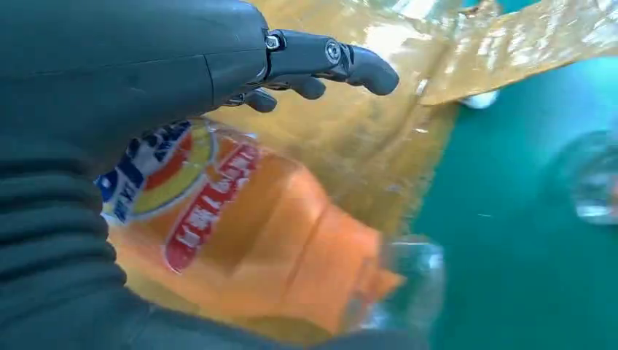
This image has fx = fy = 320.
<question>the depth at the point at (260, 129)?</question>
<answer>~0.225 m</answer>
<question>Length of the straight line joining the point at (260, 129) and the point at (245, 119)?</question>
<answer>~0.014 m</answer>
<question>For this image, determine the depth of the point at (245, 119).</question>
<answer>~0.227 m</answer>
